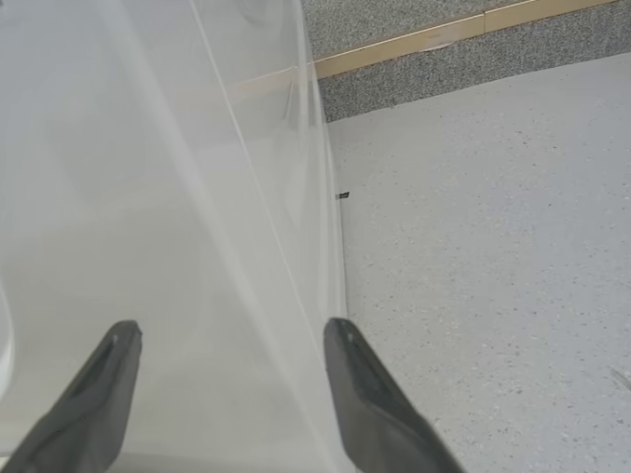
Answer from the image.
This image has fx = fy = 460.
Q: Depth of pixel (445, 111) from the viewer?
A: roughly 35.1 in
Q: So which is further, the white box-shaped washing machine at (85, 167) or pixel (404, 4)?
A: pixel (404, 4)
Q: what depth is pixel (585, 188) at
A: roughly 27.5 in
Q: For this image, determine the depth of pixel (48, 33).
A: roughly 4.3 in
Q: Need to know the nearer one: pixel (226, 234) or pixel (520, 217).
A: pixel (226, 234)
